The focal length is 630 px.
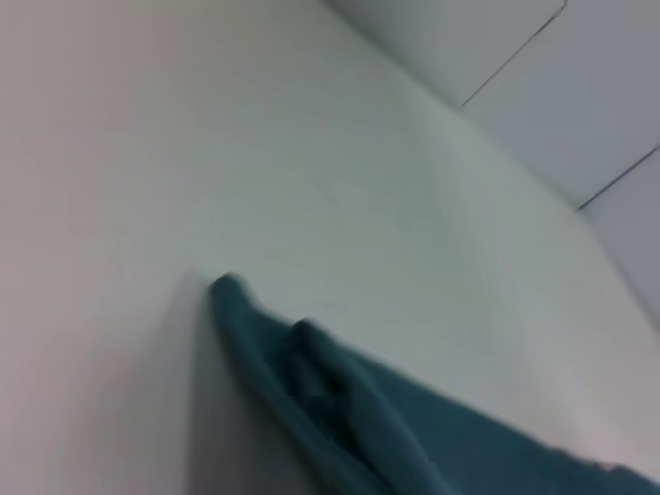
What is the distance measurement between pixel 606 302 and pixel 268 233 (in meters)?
0.693

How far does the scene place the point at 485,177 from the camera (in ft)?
2.980

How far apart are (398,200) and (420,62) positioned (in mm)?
466

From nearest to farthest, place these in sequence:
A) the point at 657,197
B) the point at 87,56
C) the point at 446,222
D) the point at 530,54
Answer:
the point at 87,56, the point at 446,222, the point at 530,54, the point at 657,197

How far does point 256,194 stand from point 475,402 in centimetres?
21.6

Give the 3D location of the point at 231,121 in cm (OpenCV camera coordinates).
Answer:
(-7.0, -10.0, 47.9)

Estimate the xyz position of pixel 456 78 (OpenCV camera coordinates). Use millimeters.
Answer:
(216, -281, 1025)

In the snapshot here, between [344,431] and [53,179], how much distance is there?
0.621 ft

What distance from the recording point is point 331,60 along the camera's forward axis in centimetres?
75.9

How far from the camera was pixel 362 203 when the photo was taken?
548 mm

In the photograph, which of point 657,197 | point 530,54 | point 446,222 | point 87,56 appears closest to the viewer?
point 87,56

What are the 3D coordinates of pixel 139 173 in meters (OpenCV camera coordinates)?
(-0.104, -0.044, 0.358)

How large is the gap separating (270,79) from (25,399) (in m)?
0.421

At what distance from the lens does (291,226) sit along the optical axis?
43.7cm

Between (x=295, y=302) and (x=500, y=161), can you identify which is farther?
(x=500, y=161)

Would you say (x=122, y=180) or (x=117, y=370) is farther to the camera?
(x=122, y=180)

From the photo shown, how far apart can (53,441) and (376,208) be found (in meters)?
0.382

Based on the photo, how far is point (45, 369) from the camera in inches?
9.49

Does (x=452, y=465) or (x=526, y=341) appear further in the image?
(x=526, y=341)

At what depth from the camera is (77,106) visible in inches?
14.14

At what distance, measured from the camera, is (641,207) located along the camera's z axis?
3.835 ft

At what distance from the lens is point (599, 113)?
3.635 feet

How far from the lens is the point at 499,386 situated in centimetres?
50.0
